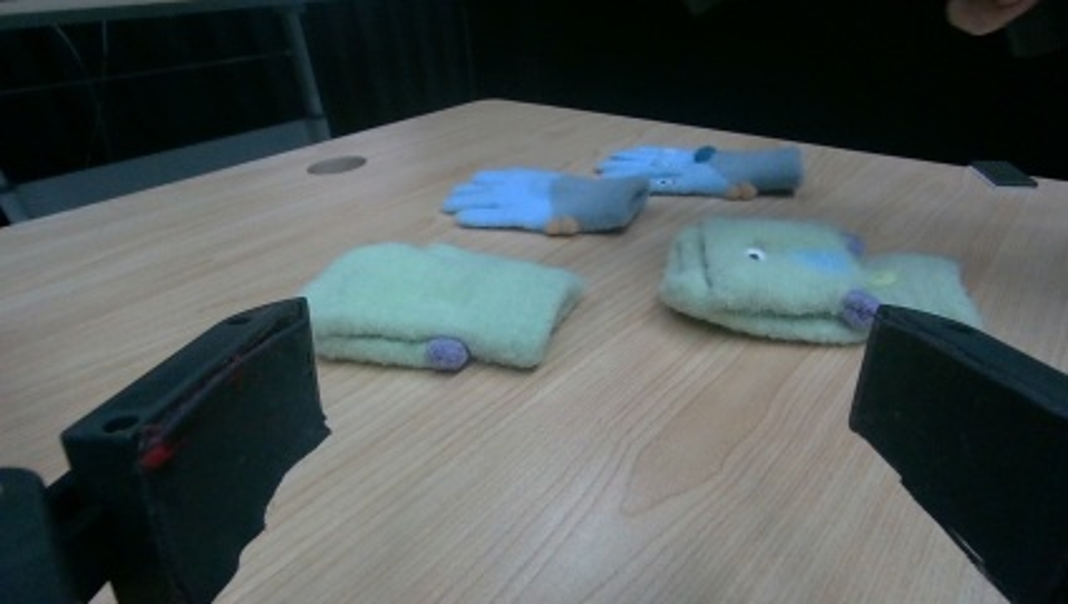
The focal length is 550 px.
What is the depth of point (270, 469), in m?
0.078
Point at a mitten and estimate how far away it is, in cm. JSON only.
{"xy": [429, 308], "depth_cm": 21.4}
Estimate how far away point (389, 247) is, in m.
0.252
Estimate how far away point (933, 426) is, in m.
0.073
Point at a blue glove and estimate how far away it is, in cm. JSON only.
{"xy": [547, 202], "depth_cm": 33.1}
